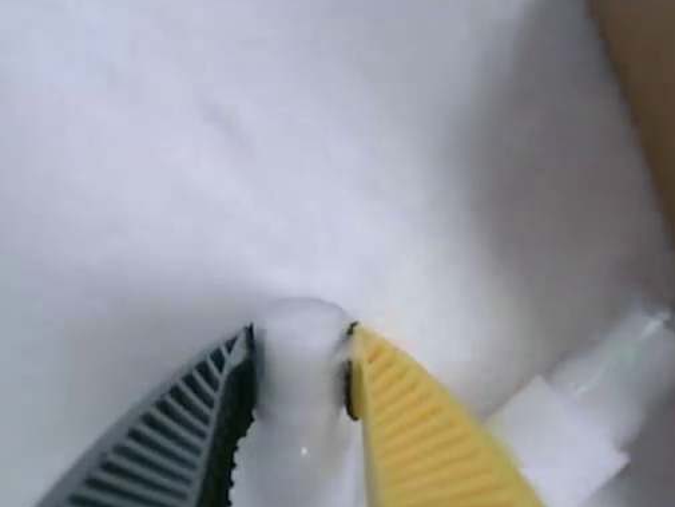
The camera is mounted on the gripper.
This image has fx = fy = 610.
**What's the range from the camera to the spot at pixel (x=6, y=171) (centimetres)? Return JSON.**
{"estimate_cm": 11.7}

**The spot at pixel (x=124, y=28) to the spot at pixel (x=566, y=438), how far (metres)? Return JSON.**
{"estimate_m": 0.122}

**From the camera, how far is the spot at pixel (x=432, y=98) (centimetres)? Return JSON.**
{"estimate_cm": 11.4}

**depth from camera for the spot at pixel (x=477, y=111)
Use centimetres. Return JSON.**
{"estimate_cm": 11.5}

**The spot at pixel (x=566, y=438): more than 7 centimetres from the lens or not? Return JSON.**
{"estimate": true}

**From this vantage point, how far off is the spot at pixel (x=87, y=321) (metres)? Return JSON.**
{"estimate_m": 0.133}

